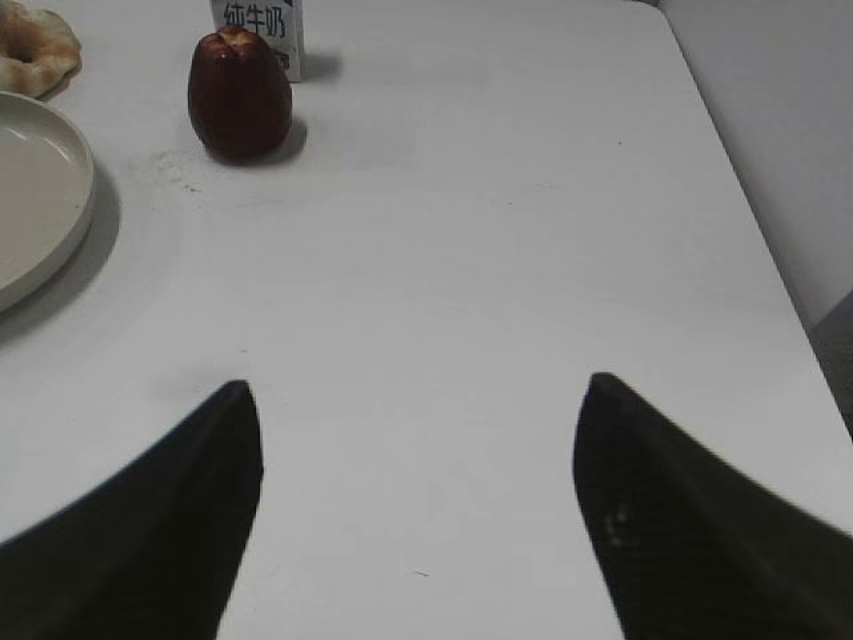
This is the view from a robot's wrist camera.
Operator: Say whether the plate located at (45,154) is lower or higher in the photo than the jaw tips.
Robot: higher
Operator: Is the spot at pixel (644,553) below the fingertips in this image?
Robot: yes
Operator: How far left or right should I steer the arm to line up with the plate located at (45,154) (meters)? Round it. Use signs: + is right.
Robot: -0.25
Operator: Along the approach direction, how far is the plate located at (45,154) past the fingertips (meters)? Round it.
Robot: 0.36
